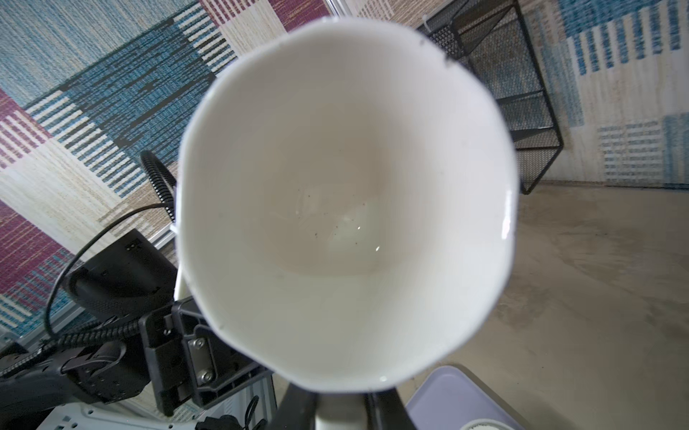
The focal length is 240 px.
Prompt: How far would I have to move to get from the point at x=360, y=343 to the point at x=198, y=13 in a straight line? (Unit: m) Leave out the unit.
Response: 0.733

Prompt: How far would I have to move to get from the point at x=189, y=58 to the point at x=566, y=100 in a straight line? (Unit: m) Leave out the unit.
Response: 0.763

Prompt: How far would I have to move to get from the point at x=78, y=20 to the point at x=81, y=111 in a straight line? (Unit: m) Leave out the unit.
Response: 0.160

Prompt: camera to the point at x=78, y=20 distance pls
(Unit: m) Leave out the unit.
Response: 0.472

